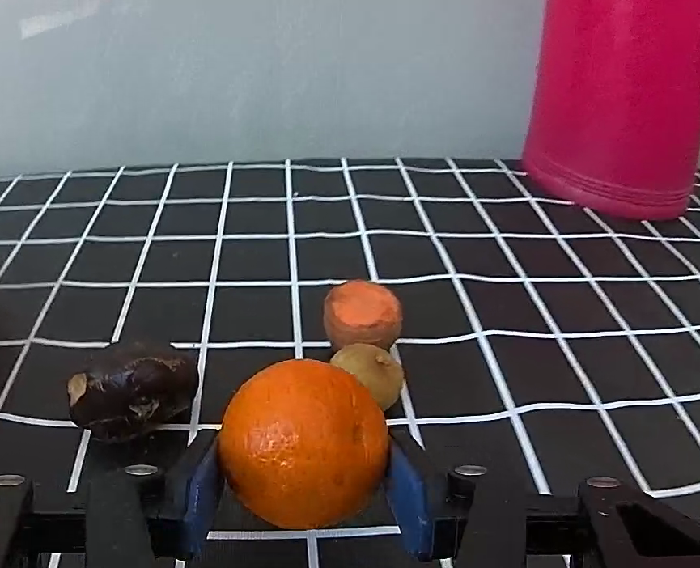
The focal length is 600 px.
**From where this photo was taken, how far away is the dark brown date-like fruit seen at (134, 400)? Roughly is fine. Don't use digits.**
eighteen centimetres

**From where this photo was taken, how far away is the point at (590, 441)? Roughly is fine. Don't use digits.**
twenty-one centimetres

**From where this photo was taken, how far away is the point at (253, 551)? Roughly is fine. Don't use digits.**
sixteen centimetres

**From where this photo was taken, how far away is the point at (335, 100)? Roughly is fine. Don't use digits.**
forty-three centimetres

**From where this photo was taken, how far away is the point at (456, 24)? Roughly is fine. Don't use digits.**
forty-two centimetres

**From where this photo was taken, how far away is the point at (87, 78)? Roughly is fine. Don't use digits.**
forty centimetres

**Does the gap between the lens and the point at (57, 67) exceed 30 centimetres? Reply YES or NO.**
YES

